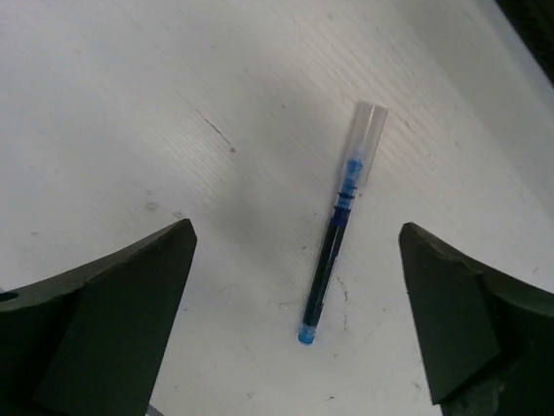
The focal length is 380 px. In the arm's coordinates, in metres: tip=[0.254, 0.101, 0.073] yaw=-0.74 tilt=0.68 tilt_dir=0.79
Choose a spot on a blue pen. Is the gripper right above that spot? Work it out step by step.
Blue pen: pixel (369, 118)
Going straight down, the gripper lands at: (297, 194)
Gap right in the image ≈ 0.037 m
Gap up in the image ≈ 0.042 m
Image right, in the arm's axes = (cos(yaw), sin(yaw)) = (cos(-0.74), sin(-0.74)) = (0.738, -0.674)
Image up, in the arm's axes = (-sin(yaw), cos(yaw)) = (0.674, 0.738)
Move = gap right × image right + gap up × image up = 0.037 × (0.738, -0.674) + 0.042 × (0.674, 0.738) = (0.056, 0.006) m
Goal = tip + move = (0.254, 0.101) + (0.056, 0.006) = (0.310, 0.107) m
Distance to move = √(0.056² + 0.006²) = 0.056 m
Lined up (within 0.02 m)? 0.056 ≥ 0.02, so no
